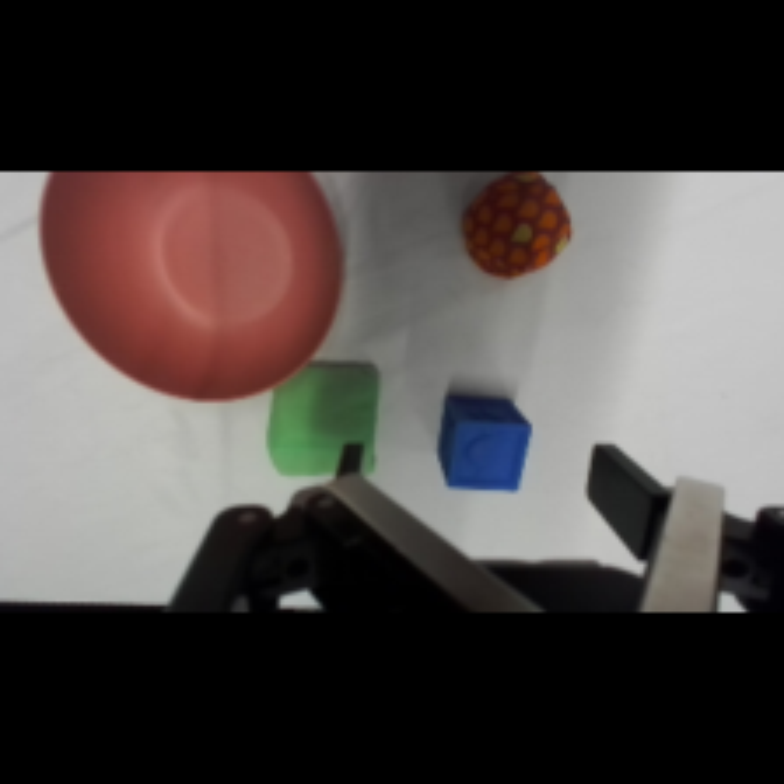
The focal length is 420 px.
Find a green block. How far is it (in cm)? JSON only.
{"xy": [323, 418], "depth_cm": 31.1}
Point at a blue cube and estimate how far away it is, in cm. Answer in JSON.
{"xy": [484, 439], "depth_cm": 30.5}
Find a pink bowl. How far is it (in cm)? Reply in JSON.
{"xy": [190, 281], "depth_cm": 30.9}
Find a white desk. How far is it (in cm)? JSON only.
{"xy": [701, 316], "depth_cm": 33.8}
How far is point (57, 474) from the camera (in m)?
0.355
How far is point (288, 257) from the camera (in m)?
0.307
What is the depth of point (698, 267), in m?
0.325
